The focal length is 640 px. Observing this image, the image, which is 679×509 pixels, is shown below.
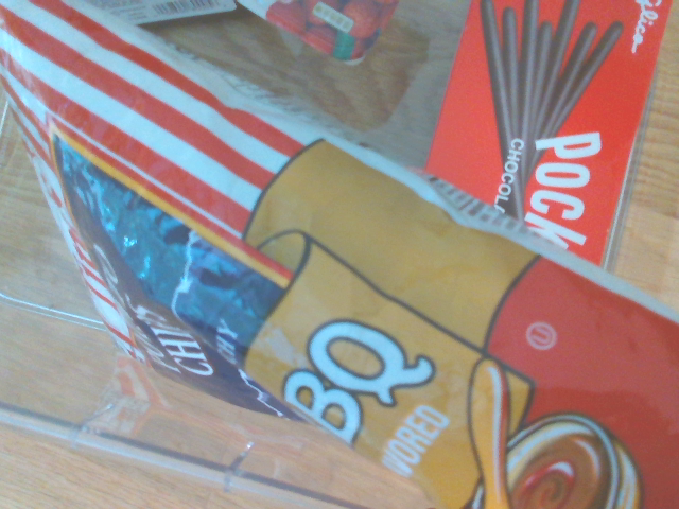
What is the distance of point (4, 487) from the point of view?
243 mm

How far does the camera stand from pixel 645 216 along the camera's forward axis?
222 millimetres

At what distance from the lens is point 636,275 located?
0.724 feet

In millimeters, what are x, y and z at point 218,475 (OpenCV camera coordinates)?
(-45, 82, 235)

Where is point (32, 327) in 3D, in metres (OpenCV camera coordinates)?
(-0.116, 0.030, 0.245)

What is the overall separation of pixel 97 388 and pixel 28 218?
70 millimetres

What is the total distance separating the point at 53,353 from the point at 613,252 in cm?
20.6

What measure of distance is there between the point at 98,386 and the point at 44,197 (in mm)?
74

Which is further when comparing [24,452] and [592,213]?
[24,452]

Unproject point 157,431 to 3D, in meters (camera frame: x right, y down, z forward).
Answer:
(-0.067, 0.067, 0.238)

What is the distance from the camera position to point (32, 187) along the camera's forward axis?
24.8 cm

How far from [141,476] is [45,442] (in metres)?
0.039

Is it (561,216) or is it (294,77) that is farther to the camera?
(294,77)

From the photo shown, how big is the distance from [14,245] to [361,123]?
0.140m

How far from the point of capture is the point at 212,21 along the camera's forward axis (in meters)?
0.241

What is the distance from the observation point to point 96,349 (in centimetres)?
24.1

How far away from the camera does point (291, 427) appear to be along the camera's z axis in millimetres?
232

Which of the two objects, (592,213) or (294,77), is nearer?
(592,213)

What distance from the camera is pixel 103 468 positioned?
239 mm

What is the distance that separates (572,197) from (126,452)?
17.9 cm

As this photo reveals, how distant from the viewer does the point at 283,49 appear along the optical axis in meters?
0.238
